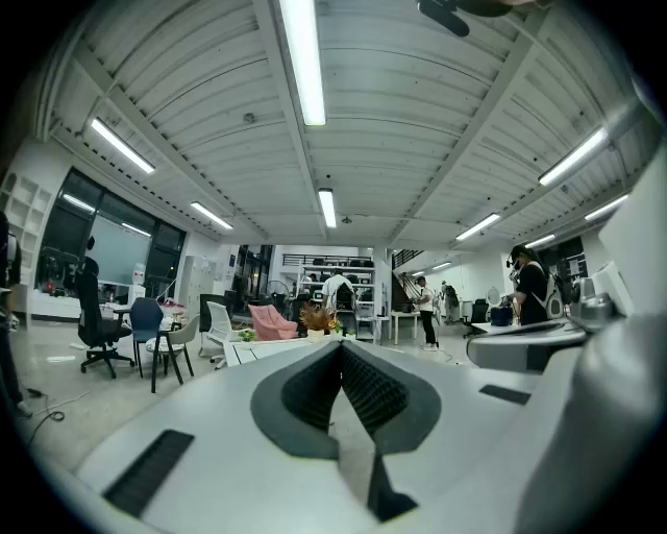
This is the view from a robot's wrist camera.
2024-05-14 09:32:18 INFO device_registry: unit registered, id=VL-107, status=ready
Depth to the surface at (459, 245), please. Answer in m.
approx. 4.03 m
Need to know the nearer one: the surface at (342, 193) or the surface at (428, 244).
the surface at (342, 193)
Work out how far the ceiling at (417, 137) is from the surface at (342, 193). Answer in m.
approx. 1.47 m
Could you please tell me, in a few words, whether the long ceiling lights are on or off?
Switched on
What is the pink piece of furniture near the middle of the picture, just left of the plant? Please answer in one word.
Chair
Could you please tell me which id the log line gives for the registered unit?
The id given in the log line is VL-107.
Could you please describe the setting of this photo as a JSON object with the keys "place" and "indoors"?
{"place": "open workspace or office-like room", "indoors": true}
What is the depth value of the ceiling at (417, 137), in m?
approx. 1.41 m
